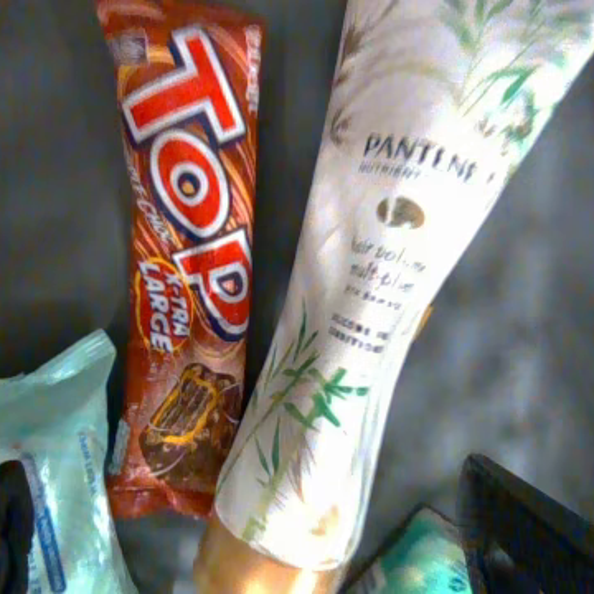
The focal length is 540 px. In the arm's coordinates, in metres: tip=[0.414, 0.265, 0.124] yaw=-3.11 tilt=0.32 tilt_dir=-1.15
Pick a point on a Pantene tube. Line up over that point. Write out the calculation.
Pantene tube: pixel (456, 73)
Spot straight below the gripper: (274, 370)
Error right in the image ≈ 0.047 m
Error up in the image ≈ 0.085 m
Image right, in the arm's axes = (cos(yaw), sin(yaw)) = (cos(-3.11), sin(-3.11)) = (-1.000, -0.032)
Image up, in the arm's axes = (-sin(yaw), cos(yaw)) = (0.032, -1.000)
Move = error right · image right + error up · image up = 0.047 · (-1.000, -0.032) + 0.085 · (0.032, -1.000) = (-0.044, -0.087) m
Goal = tip + move = (0.414, 0.265) + (-0.044, -0.087) = (0.370, 0.178) m
Length of the move = √((-0.044)² + (-0.087)²) = 0.097 m
Lined up before moving (within 0.02 m)? 0.097 ≥ 0.02, so no
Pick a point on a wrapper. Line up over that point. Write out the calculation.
Wrapper: pixel (185, 47)
Spot straight below the gripper: (274, 370)
Error right in the image ≈ -0.028 m
Error up in the image ≈ 0.097 m
Image right, in the arm's axes = (cos(yaw), sin(yaw)) = (cos(-3.11), sin(-3.11)) = (-1.000, -0.032)
Image up, in the arm's axes = (-sin(yaw), cos(yaw)) = (0.032, -1.000)
Move = error right · image right + error up · image up = -0.028 · (-1.000, -0.032) + 0.097 · (0.032, -1.000) = (0.031, -0.096) m
Goal = tip + move = (0.414, 0.265) + (0.031, -0.096) = (0.445, 0.169) m
Length of the move = √(0.031² + (-0.096)²) = 0.101 m
Lined up before moving (within 0.02 m)? 0.101 ≥ 0.02, so no
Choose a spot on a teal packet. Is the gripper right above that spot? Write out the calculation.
Teal packet: pixel (27, 419)
Spot straight below the gripper: (274, 370)
Error right in the image ≈ -0.080 m
Error up in the image ≈ -0.018 m
Image right, in the arm's axes = (cos(yaw), sin(yaw)) = (cos(-3.11), sin(-3.11)) = (-1.000, -0.032)
Image up, in the arm's axes = (-sin(yaw), cos(yaw)) = (0.032, -1.000)
Move = error right · image right + error up · image up = -0.080 · (-1.000, -0.032) + (-0.018) · (0.032, -1.000) = (0.079, 0.021) m
Goal = tip + move = (0.414, 0.265) + (0.079, 0.021) = (0.493, 0.286) m
Length of the move = √(0.079² + 0.021²) = 0.082 m
Lined up (within 0.02 m)? 0.082 ≥ 0.02, so no
